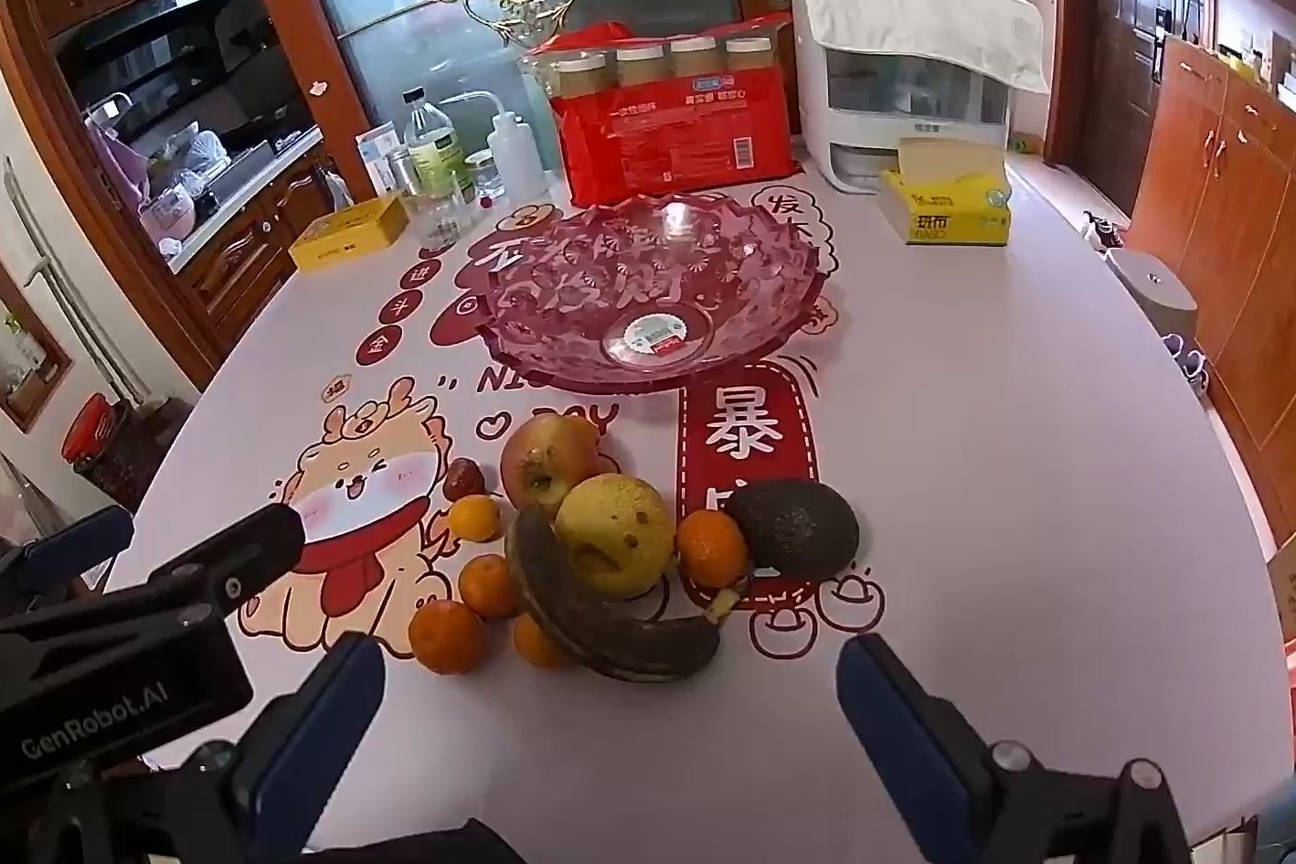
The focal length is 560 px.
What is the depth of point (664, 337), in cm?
46.4
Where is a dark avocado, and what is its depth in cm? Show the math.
Position in the image: (799, 529)
Opposite edges: (769, 479), (829, 578)
Size in pixels = sqrt((829 - 769)^2 + (578 - 479)^2) = 116 px
Real size ≈ 6.5 cm
Distance = focal length * real size / size in pixels = 560 * 6.5 / 116 = 31.4 cm
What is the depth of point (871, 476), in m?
0.350
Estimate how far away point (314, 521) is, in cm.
42.4
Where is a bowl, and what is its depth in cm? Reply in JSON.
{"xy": [642, 293], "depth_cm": 51.4}
